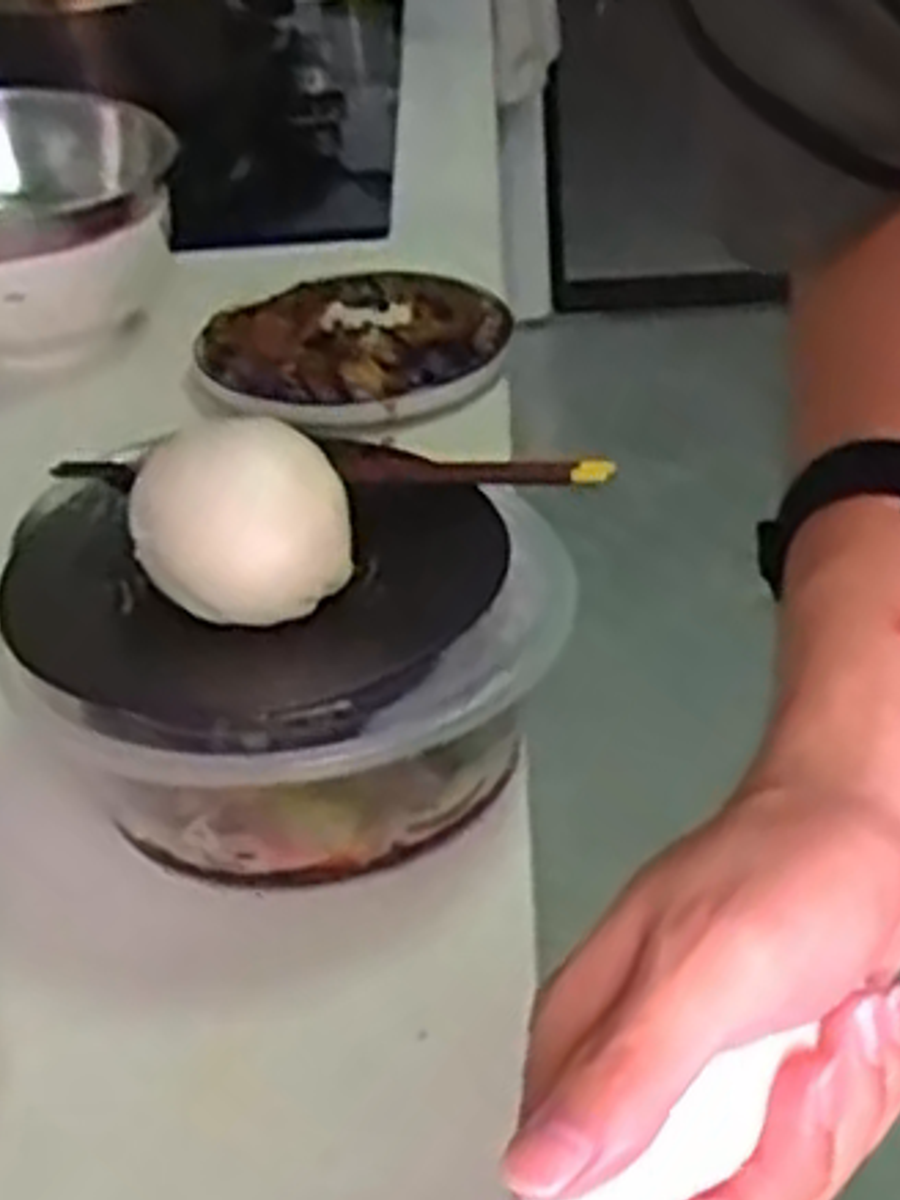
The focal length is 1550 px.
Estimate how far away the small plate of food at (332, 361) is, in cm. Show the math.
Endpoints: (191, 351), (506, 351)
Physical span ≈ 21.0 cm
Span in the image = 506 - 191 = 315 px
Depth = focal length · physical span / span in the image = 1550 · 21.0 / 315 = 103.3 cm
